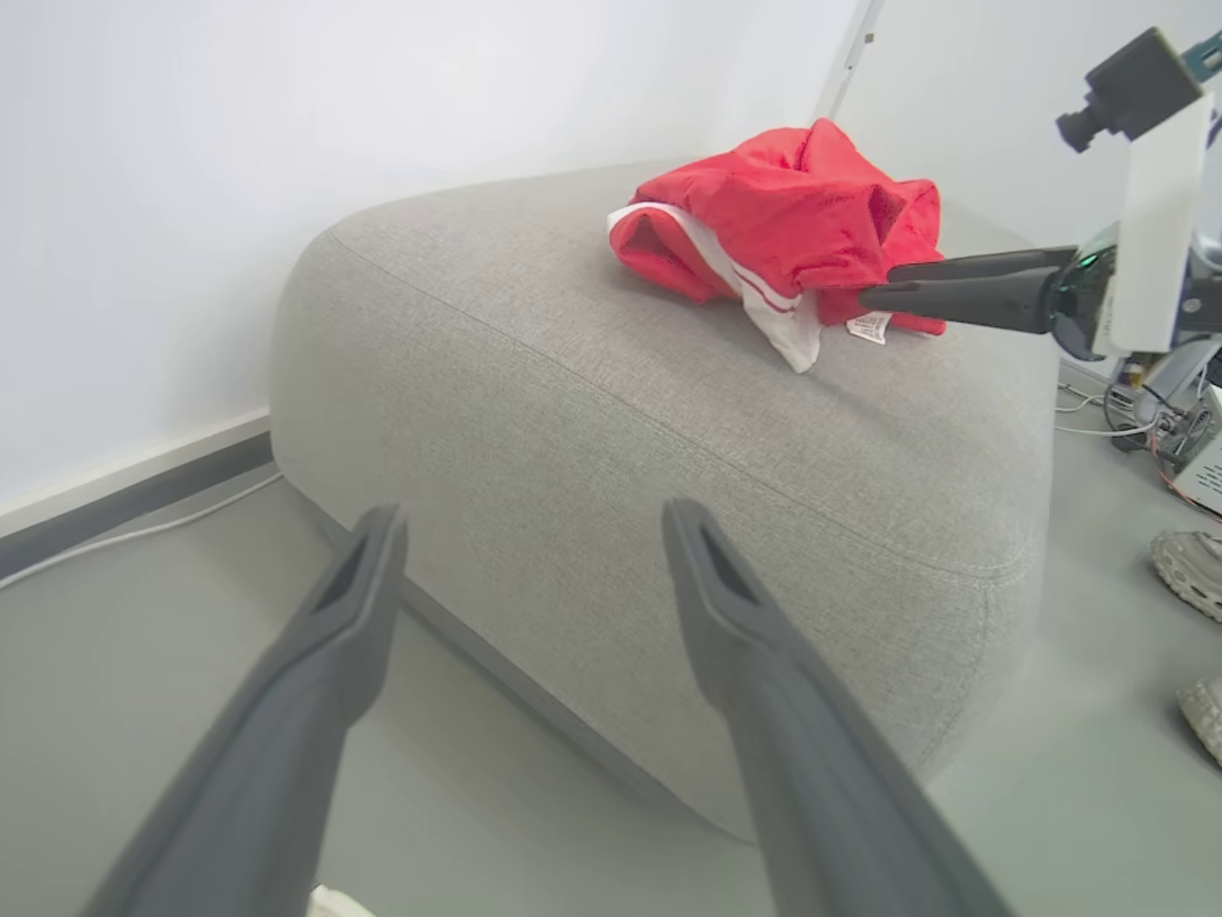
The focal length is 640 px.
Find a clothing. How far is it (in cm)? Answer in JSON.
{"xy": [782, 216], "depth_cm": 35.8}
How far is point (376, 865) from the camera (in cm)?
43.6
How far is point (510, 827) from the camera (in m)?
0.48
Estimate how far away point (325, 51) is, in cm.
52.6
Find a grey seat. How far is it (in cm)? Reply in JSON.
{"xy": [599, 393], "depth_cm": 36.6}
